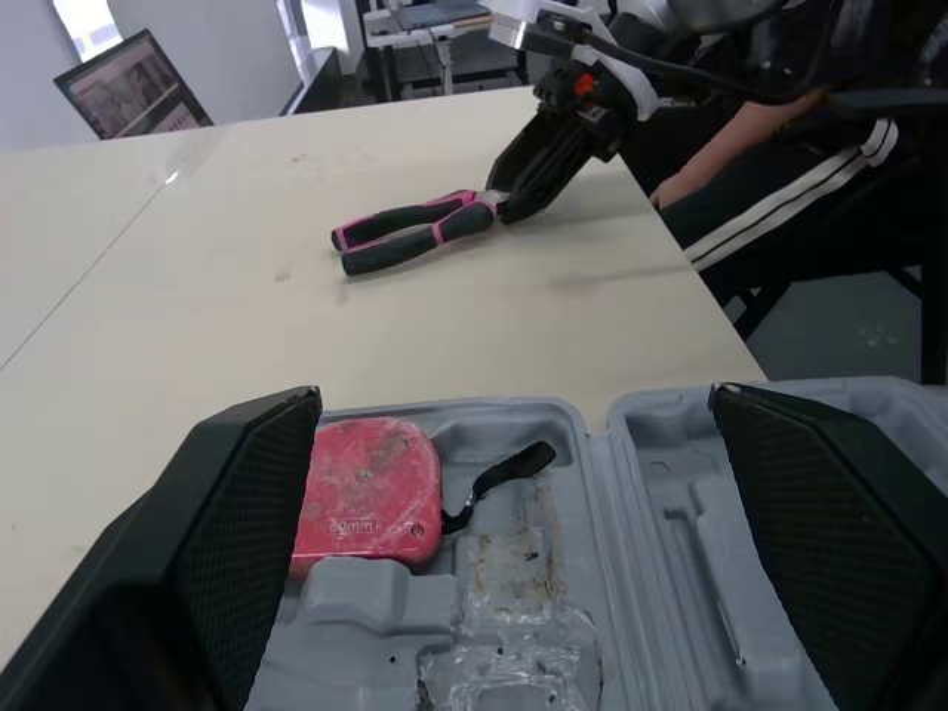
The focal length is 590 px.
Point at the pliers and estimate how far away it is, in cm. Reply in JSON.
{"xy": [462, 214], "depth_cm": 36.5}
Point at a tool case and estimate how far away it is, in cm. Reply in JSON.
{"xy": [603, 584], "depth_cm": 18.1}
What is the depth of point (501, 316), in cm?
31.2
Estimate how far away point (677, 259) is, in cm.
33.4
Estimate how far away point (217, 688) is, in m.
0.065
